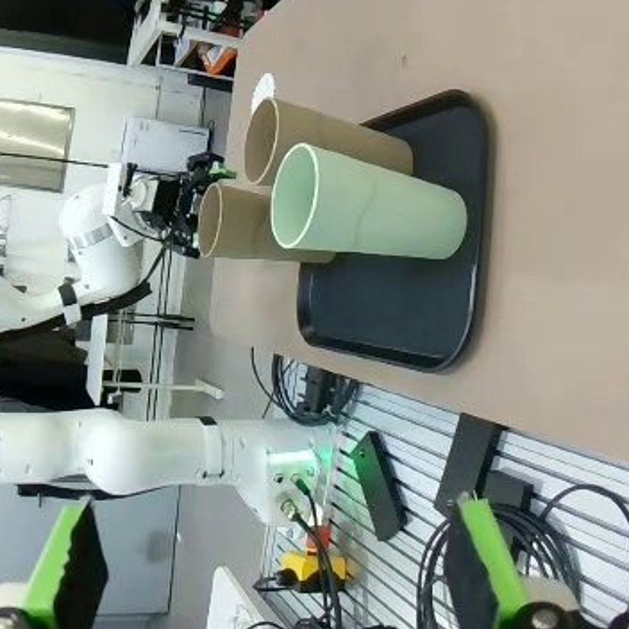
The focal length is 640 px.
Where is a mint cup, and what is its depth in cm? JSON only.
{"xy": [336, 201], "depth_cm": 48.1}
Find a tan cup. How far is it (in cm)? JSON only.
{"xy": [281, 124], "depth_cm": 55.6}
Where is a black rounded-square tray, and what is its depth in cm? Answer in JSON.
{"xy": [401, 311], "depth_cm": 63.1}
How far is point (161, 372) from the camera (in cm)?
454.1
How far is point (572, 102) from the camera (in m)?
0.424
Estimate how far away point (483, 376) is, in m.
0.513
